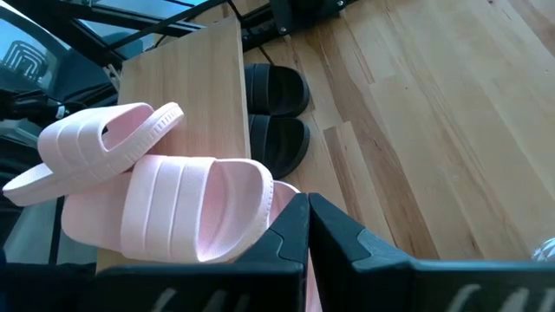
How far is the spot at pixel <435, 52> away from the shelf near <187, 78>? Tell me briefly. -> Close to 362mm.
camera to the shelf near <187, 78> distance pls
Tell me briefly. -> 352mm, roughly.
How far is the spot at pixel <439, 117> located from the spot at pixel <308, 126>? Answer in a sentence. -> It's about 188mm.
Depth to the spot at pixel <488, 250>, please. Tell me briefly. -> 318mm from the camera.
What's the camera depth reading for the spot at pixel <244, 48>? Tell me briefly. -> 547mm.
Can you see whether the spot at pixel <152, 180> or the spot at pixel <518, 230> is farther from the camera? Answer in a sentence. -> I'd go with the spot at pixel <518, 230>.
For the spot at pixel <439, 117> and the spot at pixel <308, 126>, which is farther from the camera? Answer in a sentence. -> The spot at pixel <308, 126> is further away.
Depth to the spot at pixel <435, 52>, please. Tell me briefly. -> Approximately 421mm.
